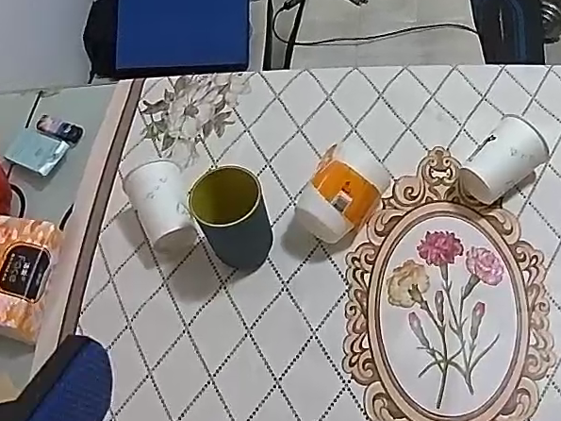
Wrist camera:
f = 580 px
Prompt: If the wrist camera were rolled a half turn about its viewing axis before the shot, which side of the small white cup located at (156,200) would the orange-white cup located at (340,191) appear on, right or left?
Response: left

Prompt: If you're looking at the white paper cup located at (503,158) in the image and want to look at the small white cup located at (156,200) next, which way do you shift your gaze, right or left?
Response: left

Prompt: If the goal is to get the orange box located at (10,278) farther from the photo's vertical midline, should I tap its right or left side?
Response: right

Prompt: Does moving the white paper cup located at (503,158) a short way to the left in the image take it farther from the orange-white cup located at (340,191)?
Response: no

